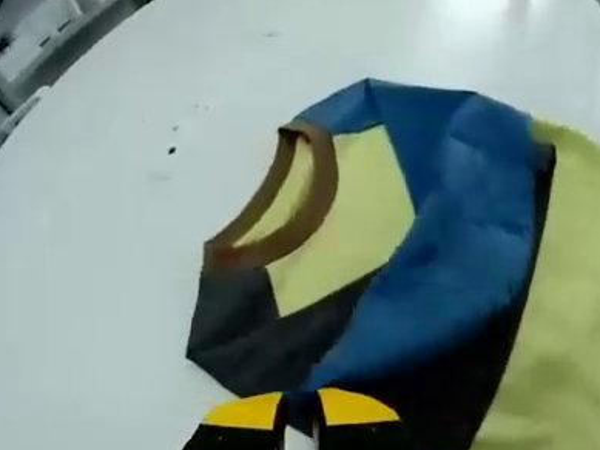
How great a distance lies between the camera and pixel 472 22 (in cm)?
35.3

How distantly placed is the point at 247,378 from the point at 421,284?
11.4cm

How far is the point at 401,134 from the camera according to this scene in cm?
25.4

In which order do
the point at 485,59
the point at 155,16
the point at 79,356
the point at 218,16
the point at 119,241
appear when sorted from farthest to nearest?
1. the point at 155,16
2. the point at 218,16
3. the point at 485,59
4. the point at 119,241
5. the point at 79,356

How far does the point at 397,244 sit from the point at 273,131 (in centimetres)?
15.6

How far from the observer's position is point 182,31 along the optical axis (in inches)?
19.43

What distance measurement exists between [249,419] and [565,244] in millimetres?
237

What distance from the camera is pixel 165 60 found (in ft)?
1.438

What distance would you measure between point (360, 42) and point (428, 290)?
12.52 inches

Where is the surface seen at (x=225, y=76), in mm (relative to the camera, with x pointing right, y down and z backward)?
(-89, -183, -365)

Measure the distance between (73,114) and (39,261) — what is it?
0.965ft

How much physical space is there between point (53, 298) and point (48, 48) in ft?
6.011

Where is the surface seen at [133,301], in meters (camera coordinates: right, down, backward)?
(-0.132, 0.059, -0.232)

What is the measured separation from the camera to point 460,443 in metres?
0.131

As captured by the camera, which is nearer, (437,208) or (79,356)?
(437,208)

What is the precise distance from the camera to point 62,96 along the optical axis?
0.514m

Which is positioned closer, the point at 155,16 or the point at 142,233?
the point at 142,233

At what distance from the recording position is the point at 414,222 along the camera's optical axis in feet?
0.652

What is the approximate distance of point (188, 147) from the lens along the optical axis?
0.308 m

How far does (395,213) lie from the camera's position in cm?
22.1

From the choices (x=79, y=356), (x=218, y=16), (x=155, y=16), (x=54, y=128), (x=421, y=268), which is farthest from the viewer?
(x=155, y=16)

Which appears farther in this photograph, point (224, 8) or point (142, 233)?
point (224, 8)

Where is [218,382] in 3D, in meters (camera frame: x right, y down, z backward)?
(-0.050, 0.096, -0.179)
